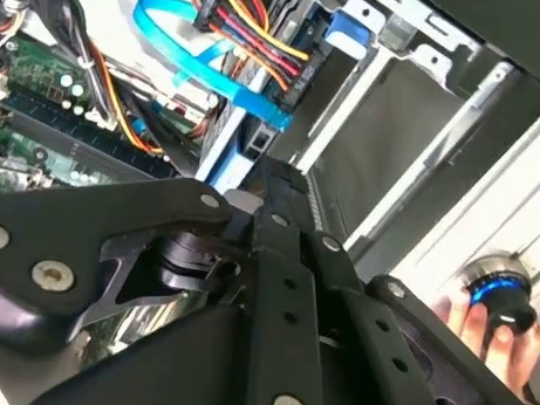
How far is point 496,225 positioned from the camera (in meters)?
0.437

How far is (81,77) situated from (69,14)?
3.30 inches

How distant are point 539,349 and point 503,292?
0.080 meters

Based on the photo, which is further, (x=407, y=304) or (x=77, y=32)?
(x=77, y=32)

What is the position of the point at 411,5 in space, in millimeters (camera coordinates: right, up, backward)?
(52, 72, -174)

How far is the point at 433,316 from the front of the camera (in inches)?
4.52

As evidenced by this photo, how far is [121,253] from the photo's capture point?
0.090 metres

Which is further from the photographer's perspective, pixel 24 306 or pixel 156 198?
pixel 156 198

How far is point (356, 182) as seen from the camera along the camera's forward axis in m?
0.310

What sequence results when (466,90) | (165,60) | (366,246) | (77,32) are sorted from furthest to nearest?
1. (165,60)
2. (77,32)
3. (366,246)
4. (466,90)

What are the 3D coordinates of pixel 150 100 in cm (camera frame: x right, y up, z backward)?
(-7.8, 6.7, -30.2)

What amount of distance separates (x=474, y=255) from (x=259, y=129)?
0.326 m

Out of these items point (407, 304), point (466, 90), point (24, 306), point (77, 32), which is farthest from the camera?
point (77, 32)

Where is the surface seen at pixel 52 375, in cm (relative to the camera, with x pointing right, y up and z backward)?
(-3.1, -2.5, -6.4)

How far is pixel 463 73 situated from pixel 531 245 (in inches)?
12.79

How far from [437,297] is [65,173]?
0.374 meters

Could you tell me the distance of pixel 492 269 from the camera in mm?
448

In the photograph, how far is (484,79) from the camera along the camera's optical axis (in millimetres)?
189

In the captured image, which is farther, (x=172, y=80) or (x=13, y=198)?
(x=172, y=80)

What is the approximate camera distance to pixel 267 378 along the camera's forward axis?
67 millimetres

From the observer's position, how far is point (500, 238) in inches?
17.52

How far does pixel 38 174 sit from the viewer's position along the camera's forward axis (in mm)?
365

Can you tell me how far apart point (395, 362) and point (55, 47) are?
0.333 meters
